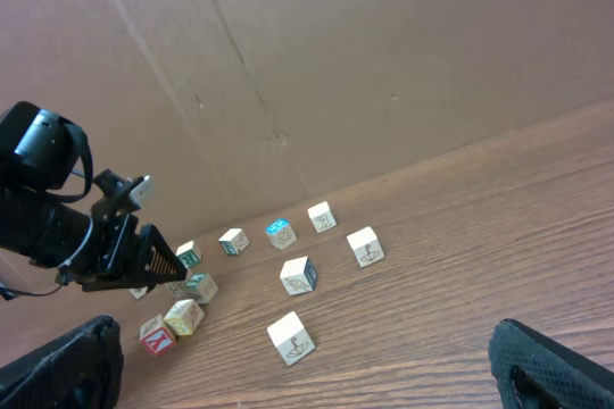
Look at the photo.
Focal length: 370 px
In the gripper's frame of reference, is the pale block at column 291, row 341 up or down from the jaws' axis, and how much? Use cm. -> 18.0 centimeters down
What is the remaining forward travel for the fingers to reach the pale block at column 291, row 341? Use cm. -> 17.8 centimeters
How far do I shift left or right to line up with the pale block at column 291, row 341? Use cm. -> 2.2 centimeters left
